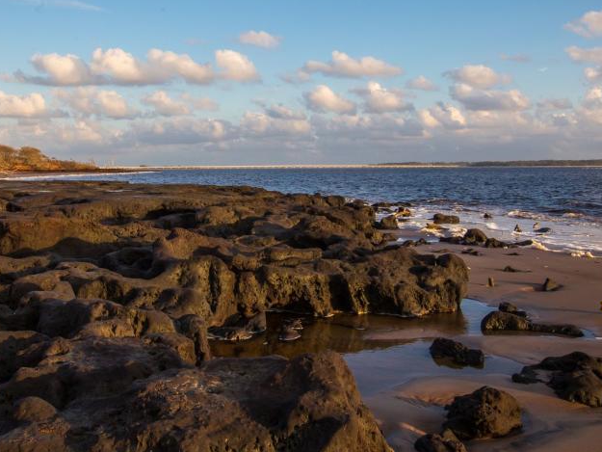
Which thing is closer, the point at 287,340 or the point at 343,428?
the point at 343,428

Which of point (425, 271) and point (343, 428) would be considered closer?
point (343, 428)

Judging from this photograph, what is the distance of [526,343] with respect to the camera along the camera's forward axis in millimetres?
9813

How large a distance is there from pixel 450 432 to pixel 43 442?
3.75 metres

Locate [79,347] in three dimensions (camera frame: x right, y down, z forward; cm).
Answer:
(-223, 121, 605)

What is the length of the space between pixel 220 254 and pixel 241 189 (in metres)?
24.6

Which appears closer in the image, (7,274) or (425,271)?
(7,274)

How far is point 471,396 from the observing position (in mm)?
6527

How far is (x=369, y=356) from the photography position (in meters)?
9.25

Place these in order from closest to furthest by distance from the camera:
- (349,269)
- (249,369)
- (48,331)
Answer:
(249,369) < (48,331) < (349,269)

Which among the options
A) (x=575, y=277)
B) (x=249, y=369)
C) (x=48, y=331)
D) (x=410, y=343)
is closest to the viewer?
(x=249, y=369)

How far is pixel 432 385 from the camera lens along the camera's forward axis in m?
7.68

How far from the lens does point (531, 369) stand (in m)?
8.16

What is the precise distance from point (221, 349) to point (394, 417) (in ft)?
11.9

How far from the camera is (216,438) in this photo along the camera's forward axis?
418 cm

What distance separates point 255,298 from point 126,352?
5002mm

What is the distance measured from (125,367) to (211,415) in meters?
1.56

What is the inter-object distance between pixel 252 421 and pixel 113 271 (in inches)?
299

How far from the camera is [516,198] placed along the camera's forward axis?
5172cm

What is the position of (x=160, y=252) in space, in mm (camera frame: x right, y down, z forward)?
(-2668, 501, 11305)

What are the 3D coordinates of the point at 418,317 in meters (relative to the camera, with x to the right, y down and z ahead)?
(2.21, 1.72, 11.56)

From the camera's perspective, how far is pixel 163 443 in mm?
4116

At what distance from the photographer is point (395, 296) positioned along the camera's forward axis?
1155 centimetres
